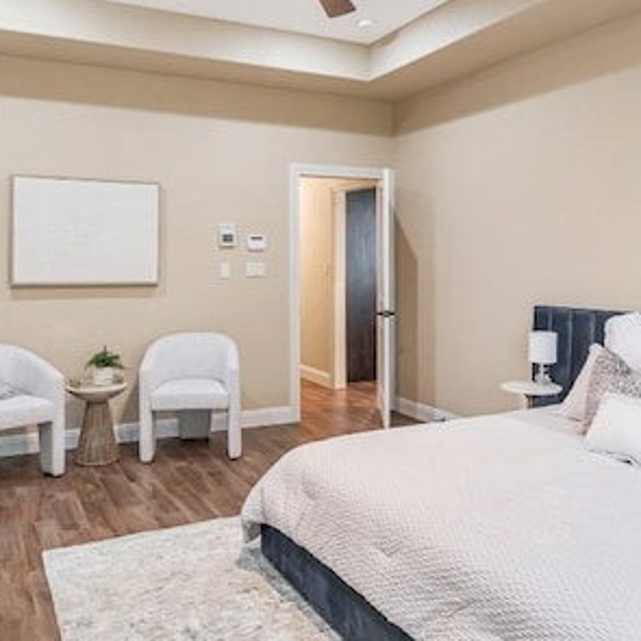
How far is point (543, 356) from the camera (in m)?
4.395
